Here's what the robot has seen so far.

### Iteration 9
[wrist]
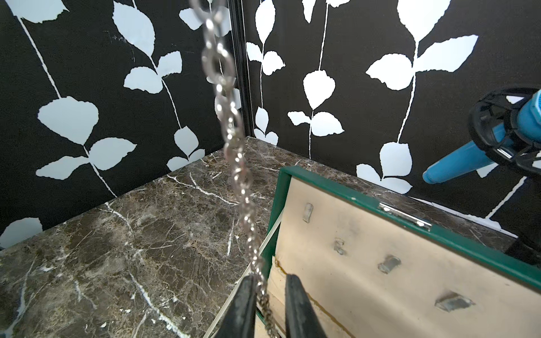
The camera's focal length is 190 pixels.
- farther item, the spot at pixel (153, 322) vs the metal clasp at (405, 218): the spot at pixel (153, 322)
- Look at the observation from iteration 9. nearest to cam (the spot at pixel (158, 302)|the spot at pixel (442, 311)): the spot at pixel (442, 311)

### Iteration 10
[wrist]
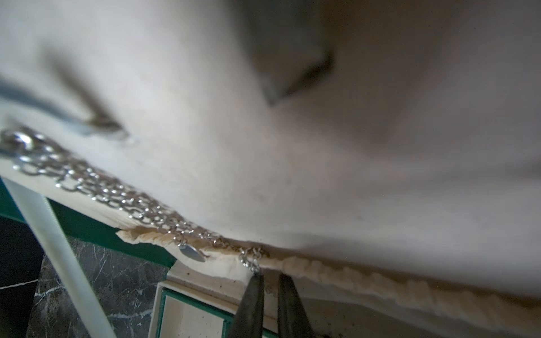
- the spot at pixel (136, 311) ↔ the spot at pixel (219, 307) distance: 8.1 inches
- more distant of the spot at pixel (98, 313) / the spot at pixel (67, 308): the spot at pixel (67, 308)
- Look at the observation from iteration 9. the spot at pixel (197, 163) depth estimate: 24.6 inches
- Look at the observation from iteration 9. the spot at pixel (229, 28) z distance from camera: 23.9 inches
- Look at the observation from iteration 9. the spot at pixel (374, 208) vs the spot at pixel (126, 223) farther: the spot at pixel (126, 223)
